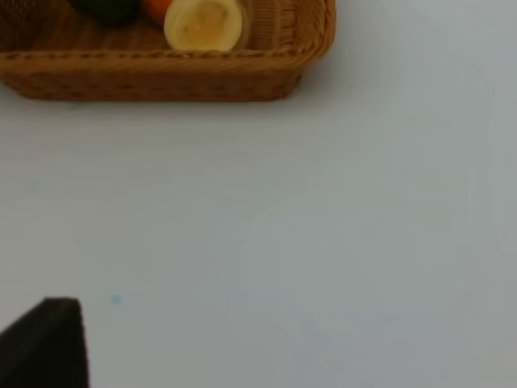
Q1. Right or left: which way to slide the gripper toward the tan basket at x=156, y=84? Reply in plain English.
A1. Compared with the jaws, the tan basket at x=156, y=84 is off to the left.

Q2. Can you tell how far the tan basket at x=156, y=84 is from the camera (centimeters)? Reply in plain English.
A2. The depth of the tan basket at x=156, y=84 is 50.6 cm.

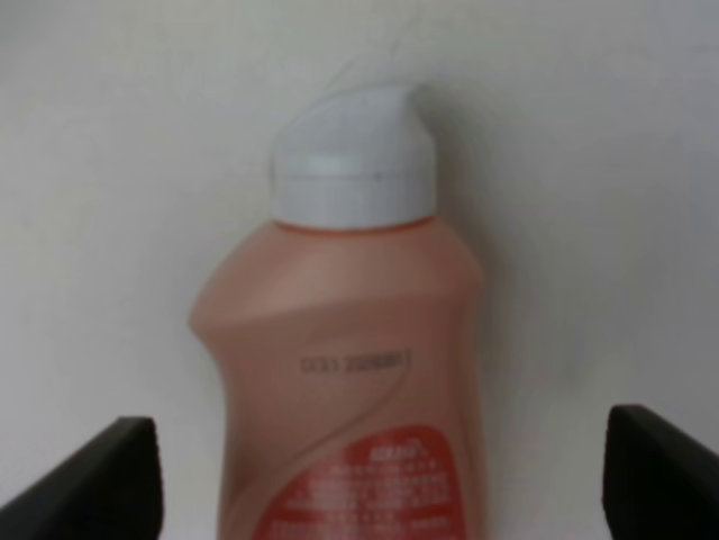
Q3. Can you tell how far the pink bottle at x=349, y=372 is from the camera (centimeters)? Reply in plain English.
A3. The depth of the pink bottle at x=349, y=372 is 11.3 cm.

